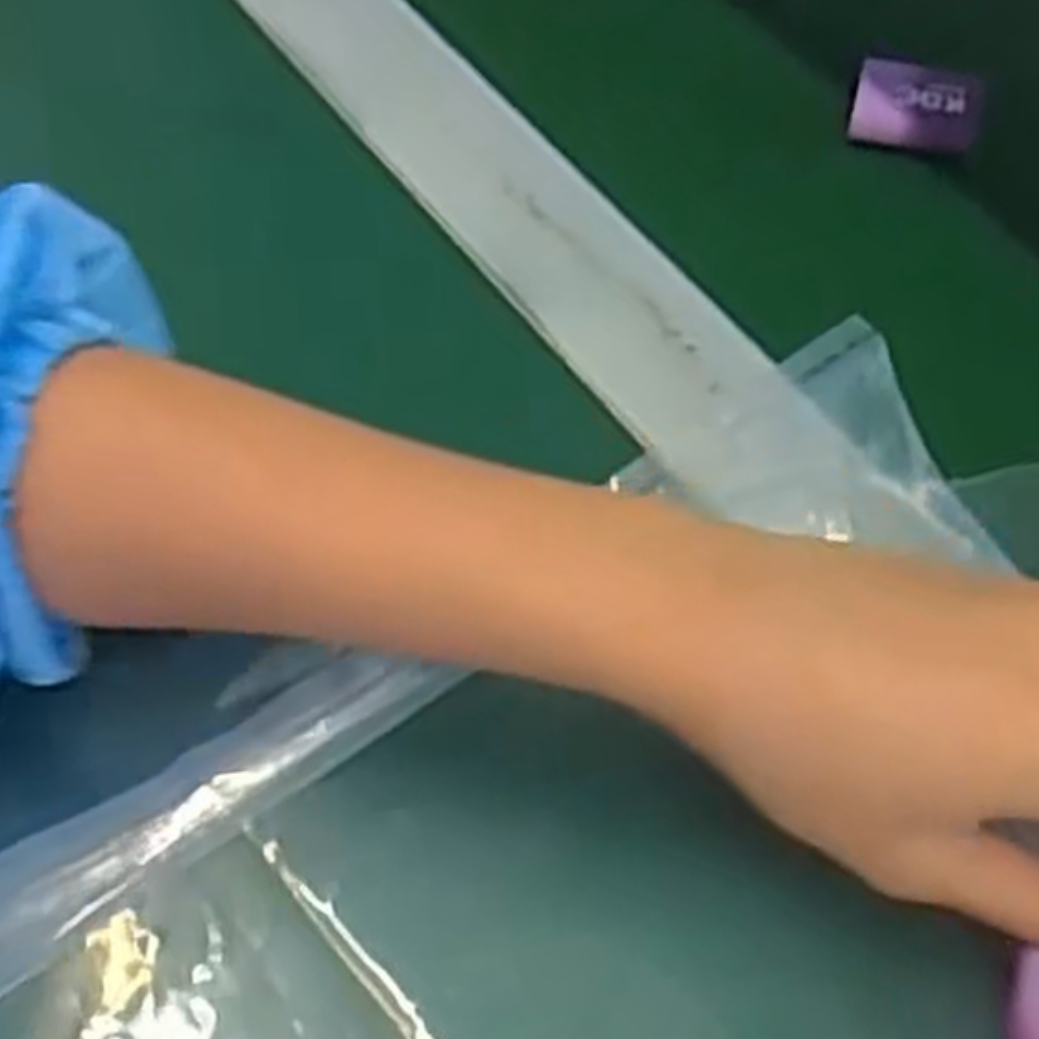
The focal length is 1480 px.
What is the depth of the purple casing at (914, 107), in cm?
50.4
